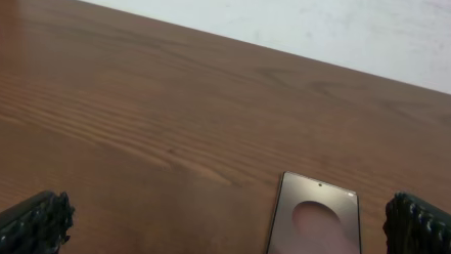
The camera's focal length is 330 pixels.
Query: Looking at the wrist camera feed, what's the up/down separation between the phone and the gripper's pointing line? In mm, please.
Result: Down: 166 mm
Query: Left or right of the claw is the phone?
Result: Right
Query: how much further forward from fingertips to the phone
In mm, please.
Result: Around 123 mm
